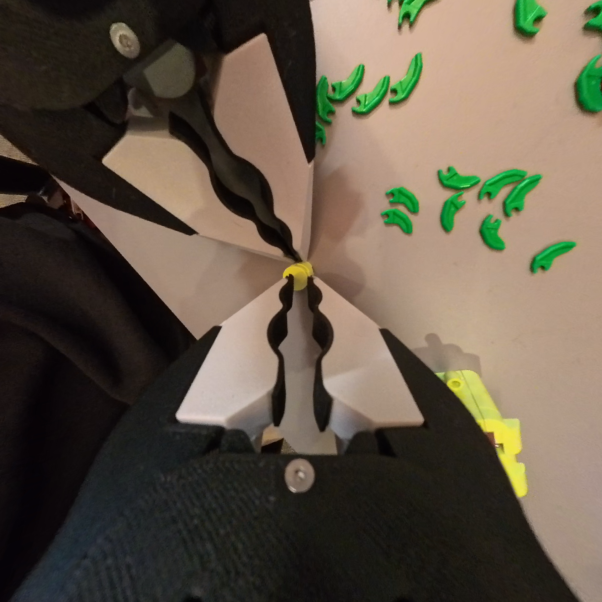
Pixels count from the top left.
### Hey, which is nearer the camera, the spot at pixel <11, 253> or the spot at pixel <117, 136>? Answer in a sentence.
Looking at the spot at pixel <11, 253> and the spot at pixel <117, 136>, what sits nearer the lens is the spot at pixel <117, 136>.

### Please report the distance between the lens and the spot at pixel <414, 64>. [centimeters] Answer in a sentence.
Relative to the camera, the spot at pixel <414, 64> sits at a depth of 11.1 centimeters.

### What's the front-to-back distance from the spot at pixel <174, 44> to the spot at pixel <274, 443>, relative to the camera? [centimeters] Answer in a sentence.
The camera's distance to the spot at pixel <274, 443> is greater than its distance to the spot at pixel <174, 44> by 17.4 centimeters.

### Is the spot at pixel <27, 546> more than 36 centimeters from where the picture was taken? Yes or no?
no

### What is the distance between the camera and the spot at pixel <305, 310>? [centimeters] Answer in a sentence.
Seen from the camera, the spot at pixel <305, 310> lies at a depth of 17.7 centimeters.

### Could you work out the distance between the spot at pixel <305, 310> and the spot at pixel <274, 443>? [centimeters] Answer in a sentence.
As the crow flies, the spot at pixel <305, 310> to the spot at pixel <274, 443> is 15.9 centimeters.

